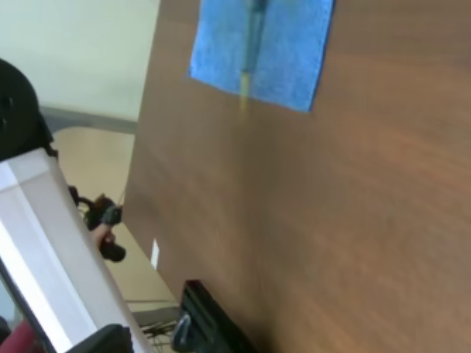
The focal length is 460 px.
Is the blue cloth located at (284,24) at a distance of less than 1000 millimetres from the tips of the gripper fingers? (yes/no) Yes
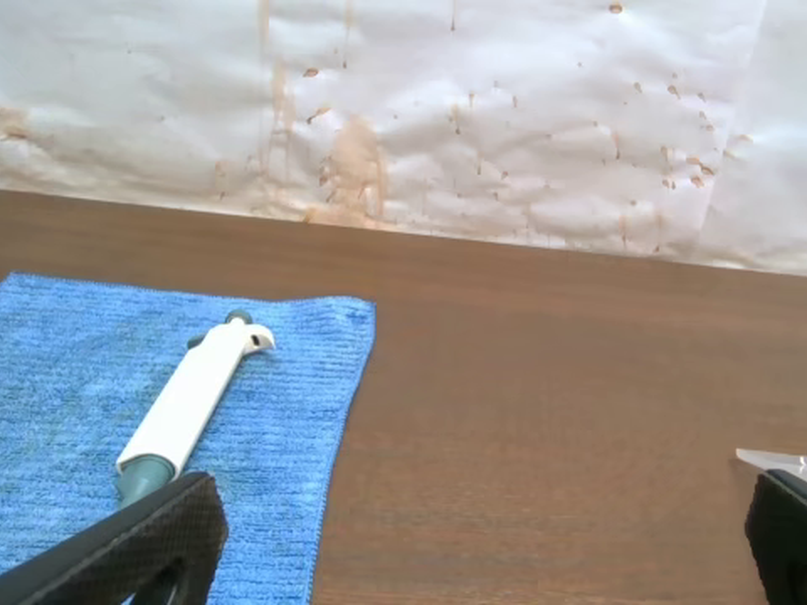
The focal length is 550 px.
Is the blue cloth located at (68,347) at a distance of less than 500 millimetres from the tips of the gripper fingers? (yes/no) Yes
